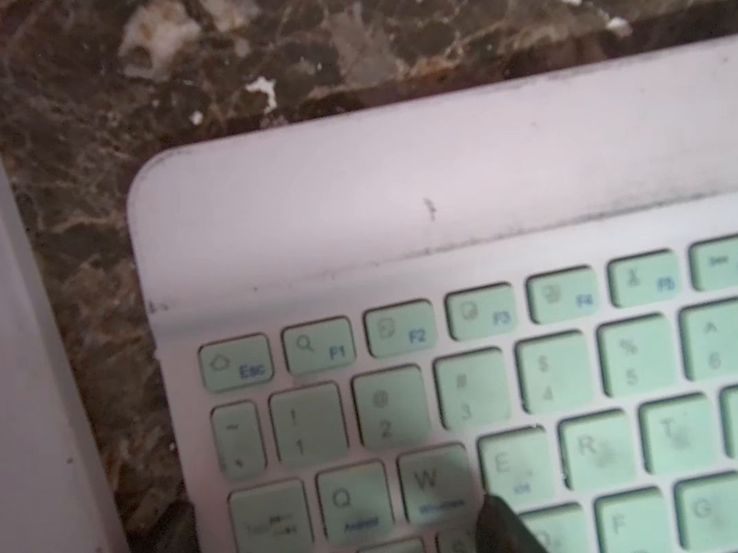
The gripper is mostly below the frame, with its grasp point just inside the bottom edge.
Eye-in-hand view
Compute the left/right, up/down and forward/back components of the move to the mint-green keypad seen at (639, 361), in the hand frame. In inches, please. right 2.3 inches; up 1.3 inches; forward 0.3 inches
